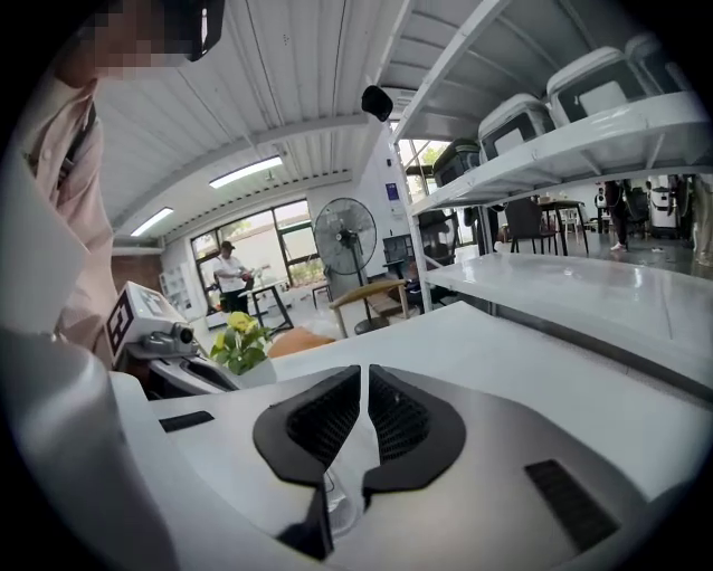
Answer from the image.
Need the farther of the spot at pixel (465, 247) and the spot at pixel (498, 373) from the camera. -> spot at pixel (465, 247)
Let me check the distance from the spot at pixel (254, 211) to the spot at pixel (386, 219). Give it in metres. Leave out the unit. -> 3.23
What's the distance from my viewpoint to the spot at pixel (365, 378), in metres? Leave out the unit. -> 0.27
If you measured from the camera, would the spot at pixel (386, 219) or the spot at pixel (437, 250) be closer? -> spot at pixel (437, 250)
